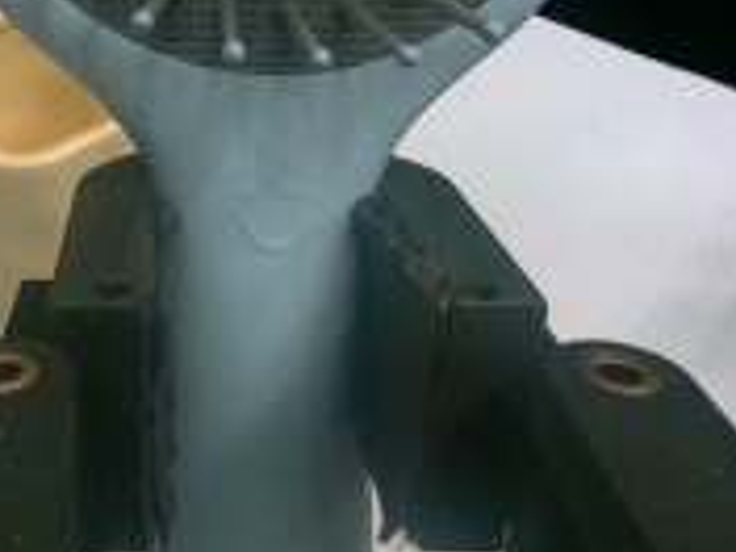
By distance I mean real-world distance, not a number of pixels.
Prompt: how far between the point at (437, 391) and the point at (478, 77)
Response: 453 mm

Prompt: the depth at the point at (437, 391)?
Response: 80 mm

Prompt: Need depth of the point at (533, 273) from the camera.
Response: 405 mm

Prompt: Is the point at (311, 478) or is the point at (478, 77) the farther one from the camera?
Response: the point at (478, 77)

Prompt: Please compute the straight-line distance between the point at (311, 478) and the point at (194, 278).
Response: 24 mm

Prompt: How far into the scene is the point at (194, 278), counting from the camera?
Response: 91 mm

